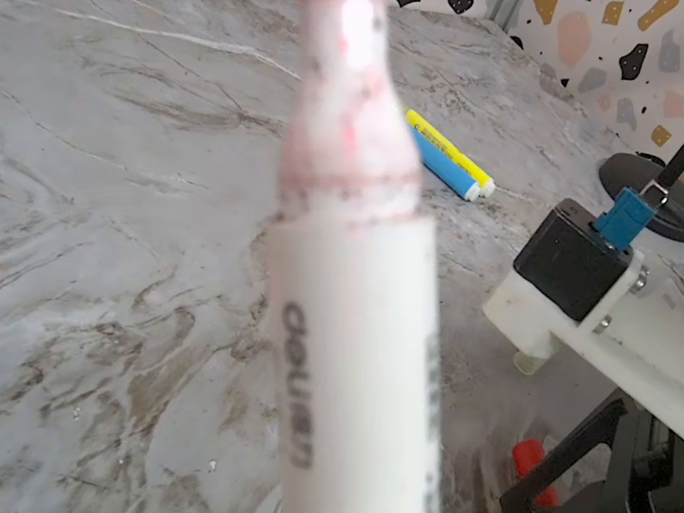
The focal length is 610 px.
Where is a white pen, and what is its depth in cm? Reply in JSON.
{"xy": [358, 363], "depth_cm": 4.7}
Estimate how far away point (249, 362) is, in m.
0.30
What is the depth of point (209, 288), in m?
0.32
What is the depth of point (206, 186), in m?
0.37
